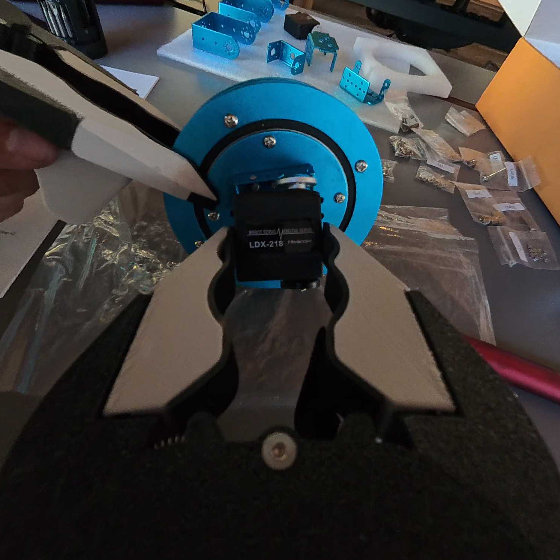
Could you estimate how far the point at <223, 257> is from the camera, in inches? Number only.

4.4

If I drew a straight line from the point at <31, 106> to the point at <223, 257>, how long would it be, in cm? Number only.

8.7

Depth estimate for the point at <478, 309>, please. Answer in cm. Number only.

23.1

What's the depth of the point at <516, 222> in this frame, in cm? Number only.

28.9

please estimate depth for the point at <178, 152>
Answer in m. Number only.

0.143

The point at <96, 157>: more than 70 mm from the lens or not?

Yes.

